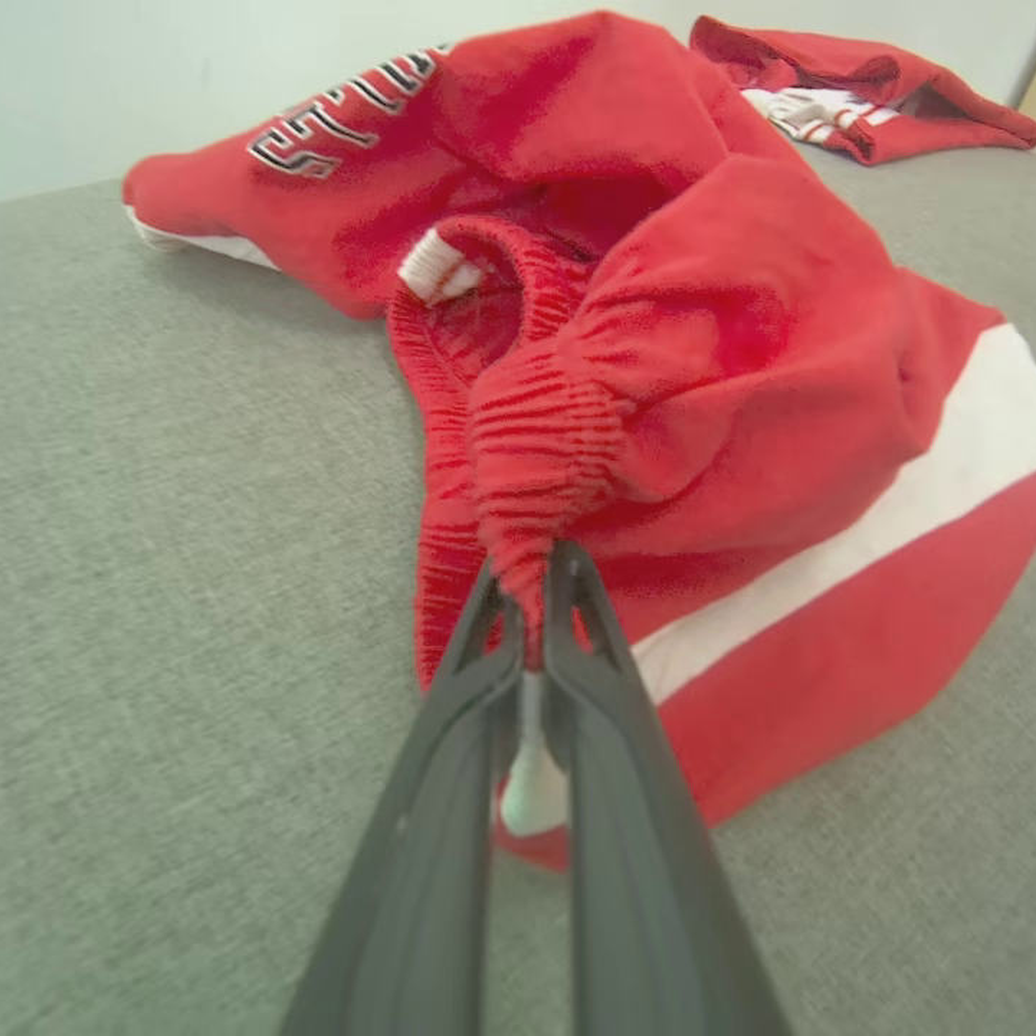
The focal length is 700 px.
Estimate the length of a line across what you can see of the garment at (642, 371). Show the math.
Physical size: about 19.7 cm
Endpoints: (439, 47), (869, 735)
Size in the image = sqrt((869 - 439)^2 + (735 - 47)^2) = 811 px
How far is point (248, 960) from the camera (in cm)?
11.2
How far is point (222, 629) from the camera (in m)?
0.15
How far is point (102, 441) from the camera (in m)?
0.18
